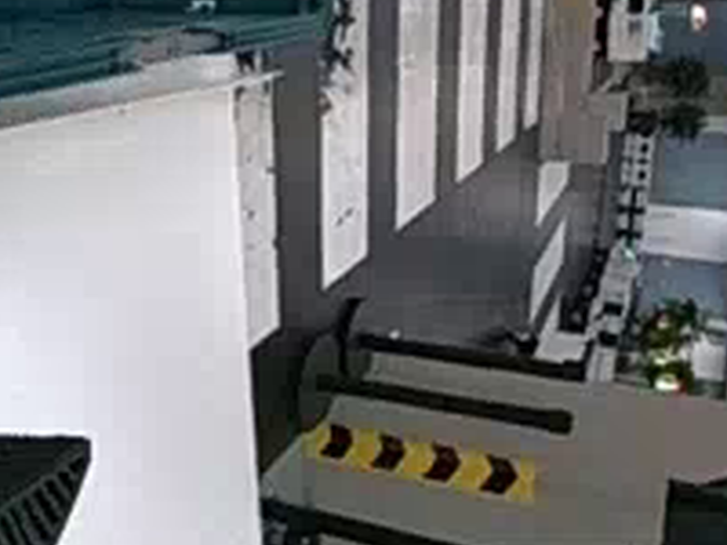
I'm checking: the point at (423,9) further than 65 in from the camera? Yes.
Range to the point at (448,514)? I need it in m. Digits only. 2.72
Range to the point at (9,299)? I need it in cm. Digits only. 47
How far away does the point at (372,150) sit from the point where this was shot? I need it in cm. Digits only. 307
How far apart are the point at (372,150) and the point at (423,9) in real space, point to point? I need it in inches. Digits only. 31
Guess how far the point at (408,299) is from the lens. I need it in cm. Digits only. 377
